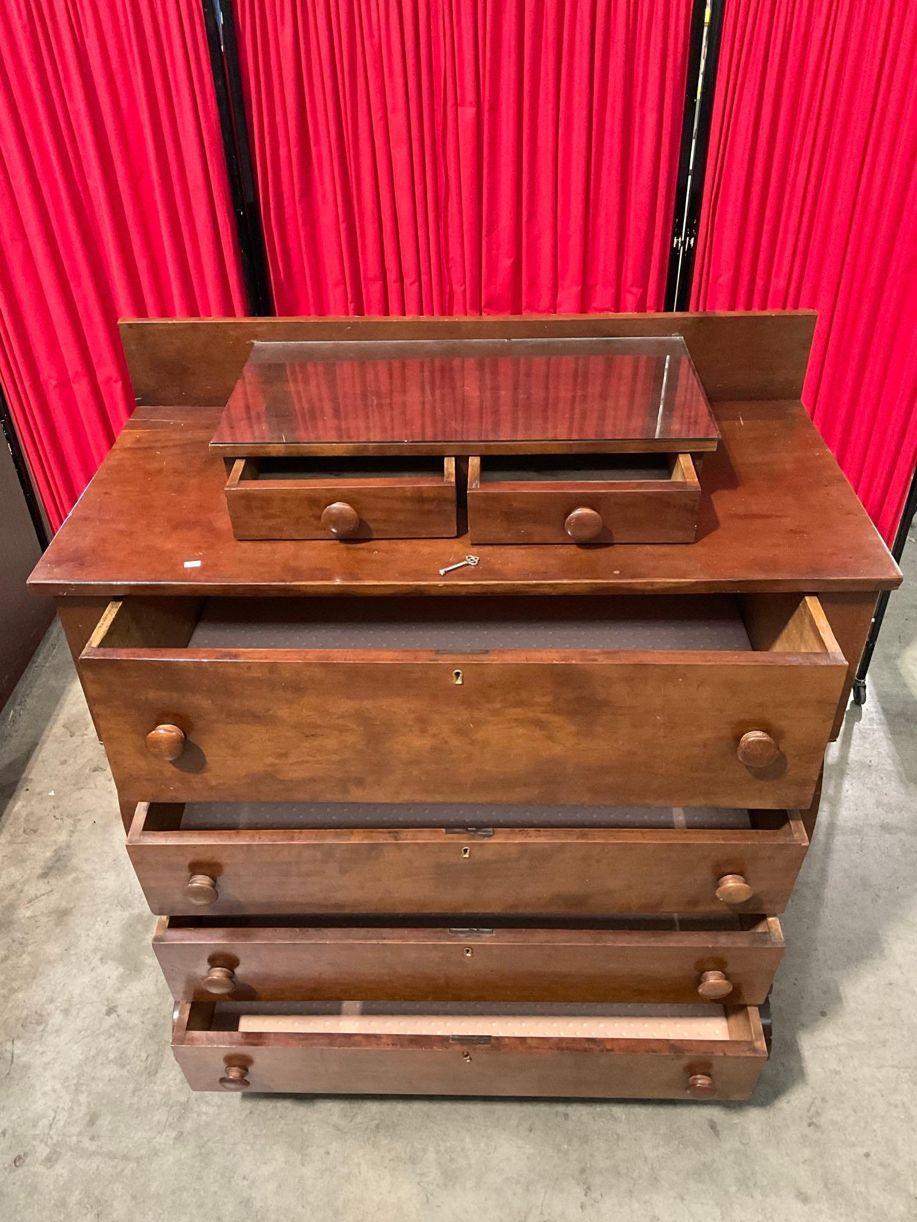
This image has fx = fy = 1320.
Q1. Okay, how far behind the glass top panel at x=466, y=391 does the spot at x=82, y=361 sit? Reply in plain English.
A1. Roughly 1.6 feet farther from the camera.

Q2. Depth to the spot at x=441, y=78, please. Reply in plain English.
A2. About 6.5 feet from the camera.

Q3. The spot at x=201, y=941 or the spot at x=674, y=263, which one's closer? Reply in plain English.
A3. The spot at x=201, y=941, I think.

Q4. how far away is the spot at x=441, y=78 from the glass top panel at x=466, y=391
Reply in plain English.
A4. Around 1.6 feet, point to point.

